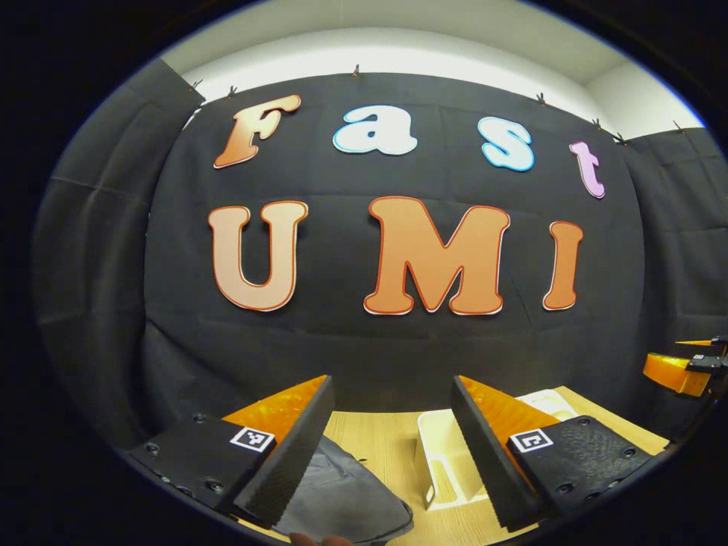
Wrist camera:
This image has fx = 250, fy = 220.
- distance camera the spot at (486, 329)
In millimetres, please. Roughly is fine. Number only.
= 581
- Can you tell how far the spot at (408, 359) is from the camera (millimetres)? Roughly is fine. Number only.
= 635
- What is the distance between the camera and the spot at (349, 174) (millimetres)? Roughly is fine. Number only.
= 576
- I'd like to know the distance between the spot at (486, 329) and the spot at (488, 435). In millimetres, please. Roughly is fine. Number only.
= 586
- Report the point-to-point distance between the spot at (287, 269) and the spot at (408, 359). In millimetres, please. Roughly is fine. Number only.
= 433
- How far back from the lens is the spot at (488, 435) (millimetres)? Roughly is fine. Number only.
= 73
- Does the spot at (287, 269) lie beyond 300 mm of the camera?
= yep
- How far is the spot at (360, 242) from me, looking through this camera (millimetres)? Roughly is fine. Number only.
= 595
